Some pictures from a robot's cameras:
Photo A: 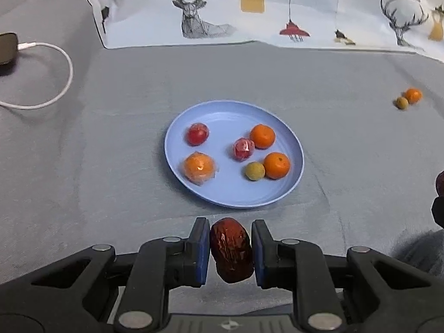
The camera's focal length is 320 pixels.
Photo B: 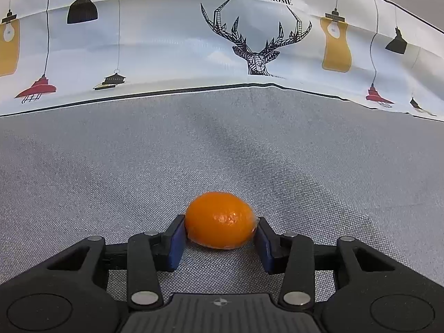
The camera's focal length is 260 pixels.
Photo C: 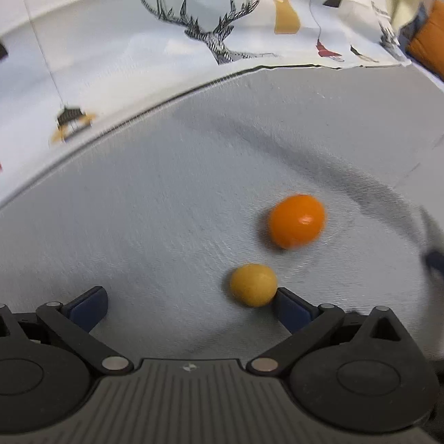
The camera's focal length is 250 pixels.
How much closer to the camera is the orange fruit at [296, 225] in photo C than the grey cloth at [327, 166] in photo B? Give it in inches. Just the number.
3
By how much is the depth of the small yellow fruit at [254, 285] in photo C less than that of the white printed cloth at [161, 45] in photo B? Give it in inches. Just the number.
9
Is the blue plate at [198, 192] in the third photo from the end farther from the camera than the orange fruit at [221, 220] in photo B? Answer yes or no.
yes
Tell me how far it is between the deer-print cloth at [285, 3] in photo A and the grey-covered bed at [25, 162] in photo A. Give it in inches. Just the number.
28
